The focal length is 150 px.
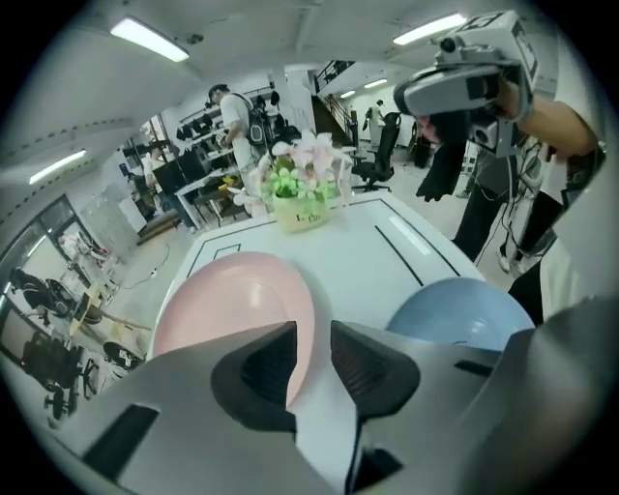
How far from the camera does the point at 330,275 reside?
0.746ft

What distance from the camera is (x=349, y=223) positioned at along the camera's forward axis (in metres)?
0.314

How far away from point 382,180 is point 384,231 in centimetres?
182.0

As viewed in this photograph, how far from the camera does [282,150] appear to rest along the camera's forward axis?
0.676 feet

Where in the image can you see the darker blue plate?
[464, 310]

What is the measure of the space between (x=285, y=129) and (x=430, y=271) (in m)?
2.874

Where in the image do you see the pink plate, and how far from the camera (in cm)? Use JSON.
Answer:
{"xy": [233, 300], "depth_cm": 21.2}

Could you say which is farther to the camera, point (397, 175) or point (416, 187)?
point (397, 175)

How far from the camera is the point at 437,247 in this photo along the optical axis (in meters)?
0.227

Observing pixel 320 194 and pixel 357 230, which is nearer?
pixel 320 194

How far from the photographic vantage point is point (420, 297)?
0.143 m

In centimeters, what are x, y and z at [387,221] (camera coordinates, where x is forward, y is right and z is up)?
(30.2, 16.7, 6.1)

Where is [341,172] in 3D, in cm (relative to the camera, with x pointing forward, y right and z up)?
(20.8, 4.6, 11.9)

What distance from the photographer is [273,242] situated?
1.001 ft

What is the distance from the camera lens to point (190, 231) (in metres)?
2.294

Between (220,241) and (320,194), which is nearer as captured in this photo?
(320,194)

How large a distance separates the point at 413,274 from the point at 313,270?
0.527 feet

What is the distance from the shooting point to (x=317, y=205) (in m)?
0.278

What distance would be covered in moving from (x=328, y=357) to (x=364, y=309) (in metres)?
0.075
